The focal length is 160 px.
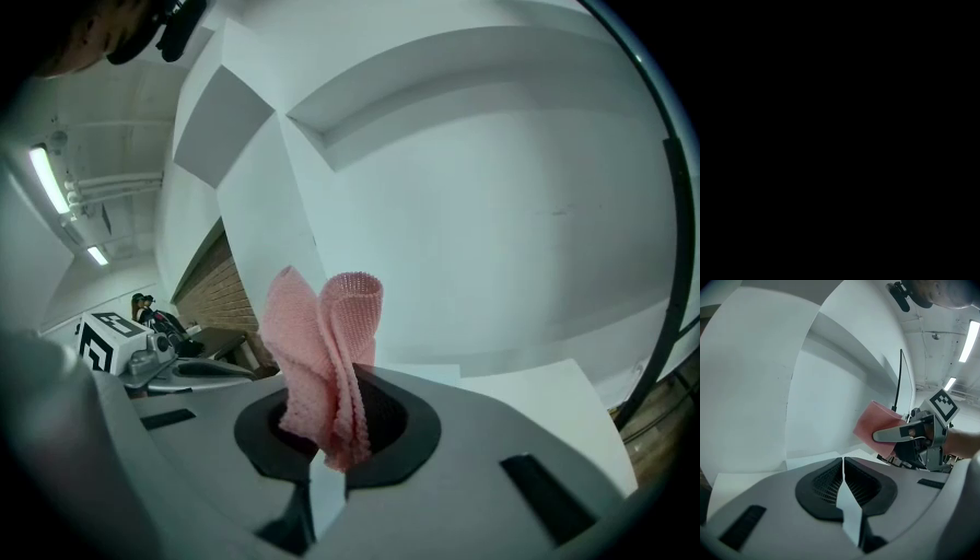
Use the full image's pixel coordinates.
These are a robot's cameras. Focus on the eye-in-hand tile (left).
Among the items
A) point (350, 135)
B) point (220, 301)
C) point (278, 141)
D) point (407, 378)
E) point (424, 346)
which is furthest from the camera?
point (220, 301)

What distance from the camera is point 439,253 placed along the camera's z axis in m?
0.399

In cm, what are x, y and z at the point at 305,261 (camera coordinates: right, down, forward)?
(-10.1, -4.2, 37.0)

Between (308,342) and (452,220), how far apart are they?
1.433ft

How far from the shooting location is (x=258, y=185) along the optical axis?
370mm

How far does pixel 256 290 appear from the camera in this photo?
521 mm

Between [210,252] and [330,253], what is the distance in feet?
4.014

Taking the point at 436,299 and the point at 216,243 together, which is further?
the point at 216,243

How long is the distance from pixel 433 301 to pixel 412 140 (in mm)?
445

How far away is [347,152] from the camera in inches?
16.51

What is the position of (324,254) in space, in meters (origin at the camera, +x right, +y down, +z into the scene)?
(-0.054, -0.055, 0.360)

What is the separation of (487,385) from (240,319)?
1.357 meters

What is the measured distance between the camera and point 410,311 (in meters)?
0.480

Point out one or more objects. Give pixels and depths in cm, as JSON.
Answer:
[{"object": "cloth", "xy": [328, 341], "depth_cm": 9.2}]

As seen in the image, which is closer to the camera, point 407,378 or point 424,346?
point 407,378

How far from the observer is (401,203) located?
40.8 centimetres

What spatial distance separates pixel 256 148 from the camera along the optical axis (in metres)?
0.338

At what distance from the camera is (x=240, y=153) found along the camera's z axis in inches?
14.52
